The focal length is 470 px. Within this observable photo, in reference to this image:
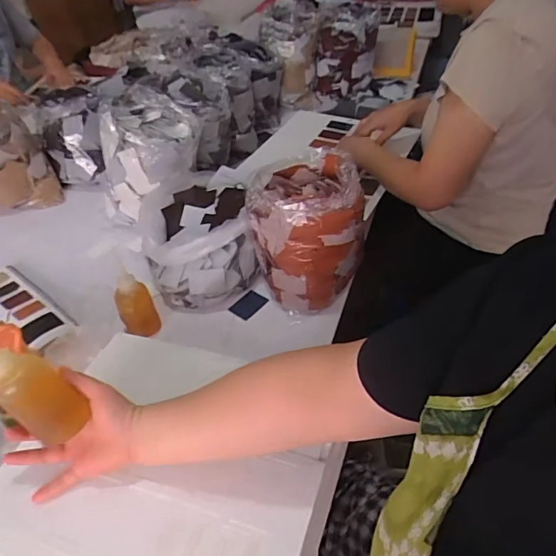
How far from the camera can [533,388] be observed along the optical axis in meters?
0.269

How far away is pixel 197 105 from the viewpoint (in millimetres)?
1051

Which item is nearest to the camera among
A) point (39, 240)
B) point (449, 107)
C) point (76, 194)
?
point (449, 107)

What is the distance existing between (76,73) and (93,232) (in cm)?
94.7

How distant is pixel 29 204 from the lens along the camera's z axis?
1.155m

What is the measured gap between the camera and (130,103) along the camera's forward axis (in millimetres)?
1031

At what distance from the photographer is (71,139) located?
3.741ft

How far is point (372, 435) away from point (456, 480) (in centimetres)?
16.2

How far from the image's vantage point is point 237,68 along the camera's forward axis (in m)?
1.204

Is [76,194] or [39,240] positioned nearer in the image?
[39,240]

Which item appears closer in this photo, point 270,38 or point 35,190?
point 35,190

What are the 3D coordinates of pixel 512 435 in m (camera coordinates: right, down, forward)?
(0.133, 0.089, 0.269)

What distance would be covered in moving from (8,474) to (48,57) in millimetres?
1808

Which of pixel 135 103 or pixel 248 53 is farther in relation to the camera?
pixel 248 53

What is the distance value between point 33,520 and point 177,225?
575mm

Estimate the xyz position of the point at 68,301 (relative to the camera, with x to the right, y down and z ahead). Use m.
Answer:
(-0.394, 0.043, 0.890)

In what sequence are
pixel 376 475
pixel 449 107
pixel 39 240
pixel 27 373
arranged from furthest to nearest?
1. pixel 39 240
2. pixel 449 107
3. pixel 376 475
4. pixel 27 373

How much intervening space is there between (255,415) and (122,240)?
0.720 meters

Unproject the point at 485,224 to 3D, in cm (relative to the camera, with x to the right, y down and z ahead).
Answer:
(42.5, -10.9, 97.1)

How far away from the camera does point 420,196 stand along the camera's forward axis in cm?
85.9

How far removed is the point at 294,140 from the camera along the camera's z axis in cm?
124.1

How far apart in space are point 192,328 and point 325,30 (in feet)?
3.315

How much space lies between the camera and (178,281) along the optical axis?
34.44 inches
